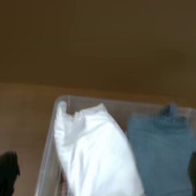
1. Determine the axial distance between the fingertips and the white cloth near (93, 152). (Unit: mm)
Approx. 194 millimetres.
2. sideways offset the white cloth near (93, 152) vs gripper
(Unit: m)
Left 0.021 metres.
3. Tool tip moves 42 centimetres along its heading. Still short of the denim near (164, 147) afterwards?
No.
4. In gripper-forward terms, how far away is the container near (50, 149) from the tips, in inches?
Approx. 7.4 inches.
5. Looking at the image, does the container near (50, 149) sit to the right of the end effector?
No.
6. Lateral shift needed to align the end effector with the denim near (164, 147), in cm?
Right 13.3 centimetres.
